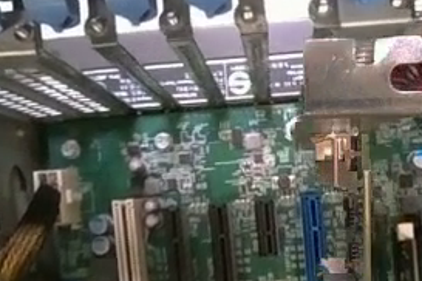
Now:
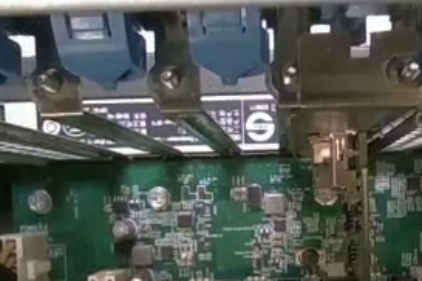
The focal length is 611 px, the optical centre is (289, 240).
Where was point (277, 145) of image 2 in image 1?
[253, 96]
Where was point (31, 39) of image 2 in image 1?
out of view
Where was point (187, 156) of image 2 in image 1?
[184, 107]
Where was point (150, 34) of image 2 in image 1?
out of view
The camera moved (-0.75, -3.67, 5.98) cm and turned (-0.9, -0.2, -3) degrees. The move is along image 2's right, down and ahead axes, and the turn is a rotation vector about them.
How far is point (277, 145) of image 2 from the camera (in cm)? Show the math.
Match in image 1: (253, 96)
Lens distortion: small
With the camera's turn undone = (253, 96) rotated by (0.9, 0.2, 3) degrees = (263, 84)
Shift in y = 84 - 145 = -61 px
Pixels from centre = 84 - 240 = -156 px
Depth = (focal length * move down - pixels from centre * move ahead) / shift = (611 * (-3.67) - (-156) * 5.98) / (-61) = (-2242.37 - (-932.88)) / (-61) = -1309.49 / (-61) = 21.5 cm
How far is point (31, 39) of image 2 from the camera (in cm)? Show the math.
Match in image 1: out of view, so can't triangulate
Depth: about 9.9 cm
